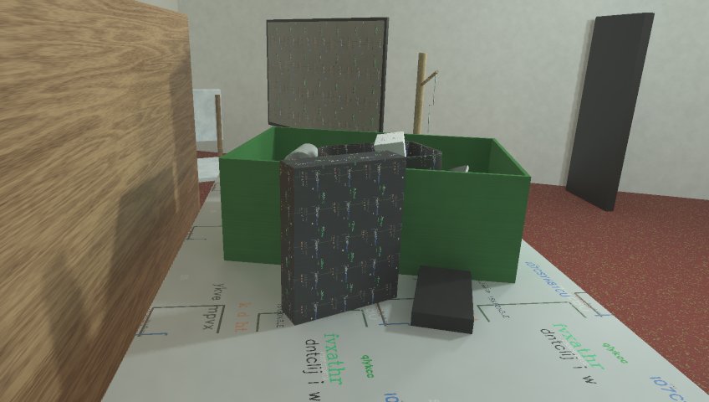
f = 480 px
Query: How far away does the monitor at <327, 73> sit from the point where this was shot in millimeters?
Result: That's 1513 millimetres.
Query: Compute the depth of the spot at <232, 255> in camera coordinates. Give it in millimeters.
Result: 1017 millimetres from the camera.
Query: what is distance of the box at <339, 232> to the camera
Give it in millimeters.
Result: Roughly 789 millimetres.
